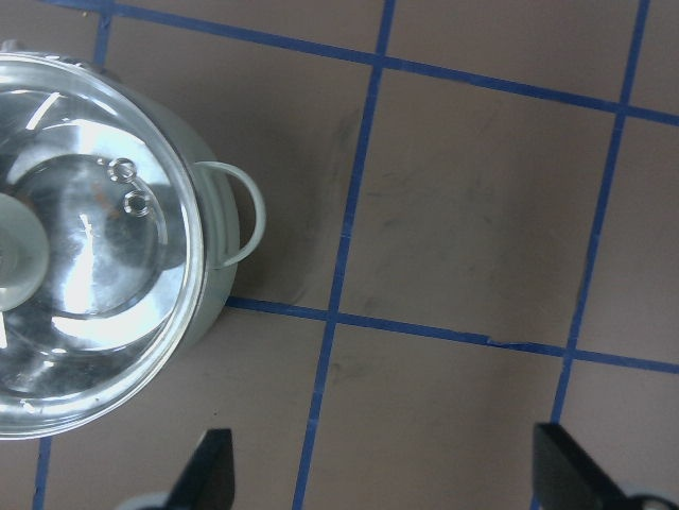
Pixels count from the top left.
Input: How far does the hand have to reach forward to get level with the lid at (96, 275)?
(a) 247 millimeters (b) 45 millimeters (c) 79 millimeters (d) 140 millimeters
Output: (a)
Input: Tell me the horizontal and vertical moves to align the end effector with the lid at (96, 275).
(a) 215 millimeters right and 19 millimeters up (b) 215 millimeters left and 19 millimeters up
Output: (b)
